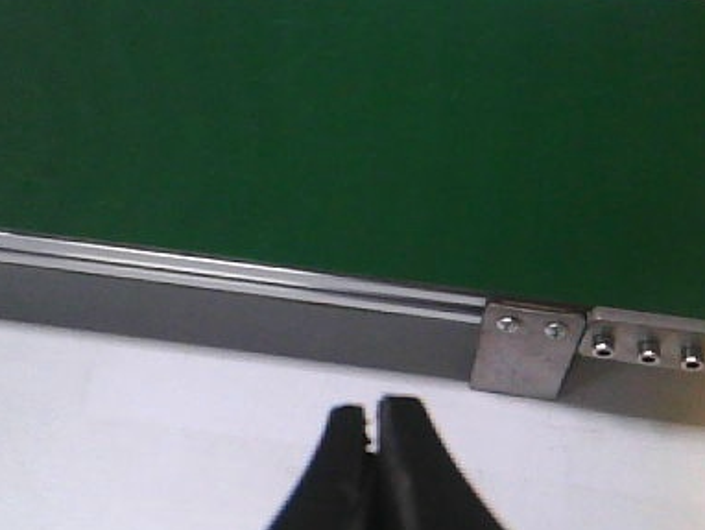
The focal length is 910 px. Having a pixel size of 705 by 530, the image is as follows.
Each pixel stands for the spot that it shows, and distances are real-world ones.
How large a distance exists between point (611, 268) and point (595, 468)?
83 mm

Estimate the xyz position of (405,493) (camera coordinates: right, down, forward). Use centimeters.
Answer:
(0.5, 2.2, 9.0)

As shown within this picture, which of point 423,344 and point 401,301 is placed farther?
point 423,344

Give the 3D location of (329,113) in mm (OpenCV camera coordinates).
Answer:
(-9, -57, 337)

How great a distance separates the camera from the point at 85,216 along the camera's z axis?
31.5 centimetres

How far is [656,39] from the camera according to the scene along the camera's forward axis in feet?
1.160

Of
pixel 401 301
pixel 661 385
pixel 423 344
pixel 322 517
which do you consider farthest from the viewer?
pixel 661 385

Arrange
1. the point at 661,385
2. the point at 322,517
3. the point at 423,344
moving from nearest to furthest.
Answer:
the point at 322,517 → the point at 423,344 → the point at 661,385

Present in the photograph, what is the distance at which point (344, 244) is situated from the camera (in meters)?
0.309

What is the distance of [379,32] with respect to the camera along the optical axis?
0.357m

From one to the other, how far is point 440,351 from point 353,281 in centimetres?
5.2

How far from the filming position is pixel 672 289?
0.977 feet

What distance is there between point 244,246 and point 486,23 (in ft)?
0.451

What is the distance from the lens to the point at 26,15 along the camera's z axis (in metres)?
0.364

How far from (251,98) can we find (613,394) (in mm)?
179

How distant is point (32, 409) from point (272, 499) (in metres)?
0.100

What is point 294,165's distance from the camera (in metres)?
0.325

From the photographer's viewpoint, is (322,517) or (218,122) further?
(218,122)

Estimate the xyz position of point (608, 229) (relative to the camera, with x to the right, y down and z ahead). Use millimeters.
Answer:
(88, -12, 310)

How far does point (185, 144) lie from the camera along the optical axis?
0.331 meters

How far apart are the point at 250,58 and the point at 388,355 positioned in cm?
12.7

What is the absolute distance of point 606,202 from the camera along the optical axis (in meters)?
0.316
